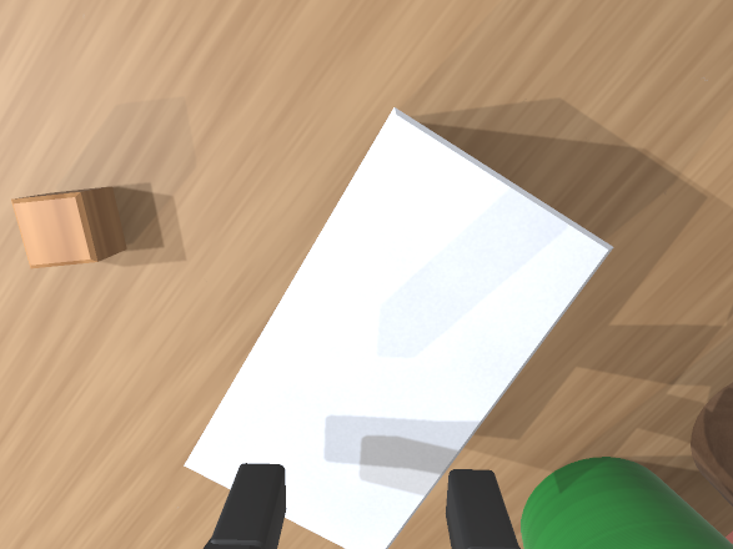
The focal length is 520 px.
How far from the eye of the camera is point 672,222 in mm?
169

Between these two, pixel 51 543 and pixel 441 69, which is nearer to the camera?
pixel 441 69

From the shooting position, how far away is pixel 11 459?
19.9 cm

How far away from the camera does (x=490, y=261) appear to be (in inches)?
4.21

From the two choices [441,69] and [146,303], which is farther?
[146,303]

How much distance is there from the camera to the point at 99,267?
0.586 ft

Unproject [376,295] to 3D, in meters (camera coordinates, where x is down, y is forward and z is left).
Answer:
(0.004, 0.109, -0.002)

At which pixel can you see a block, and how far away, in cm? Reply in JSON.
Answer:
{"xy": [397, 337], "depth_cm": 11.2}

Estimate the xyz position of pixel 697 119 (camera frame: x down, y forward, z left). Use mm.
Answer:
(-48, 161, -103)

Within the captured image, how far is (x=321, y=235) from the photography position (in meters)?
0.107

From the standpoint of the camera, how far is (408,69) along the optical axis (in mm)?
160

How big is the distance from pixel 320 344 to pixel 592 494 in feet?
0.390

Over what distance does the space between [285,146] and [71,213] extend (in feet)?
0.216

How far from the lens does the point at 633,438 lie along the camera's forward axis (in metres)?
0.190

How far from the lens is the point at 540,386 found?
185 millimetres

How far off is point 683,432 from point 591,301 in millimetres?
63

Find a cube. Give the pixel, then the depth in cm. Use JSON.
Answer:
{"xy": [70, 227], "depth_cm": 15.4}

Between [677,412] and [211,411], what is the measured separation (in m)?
0.169
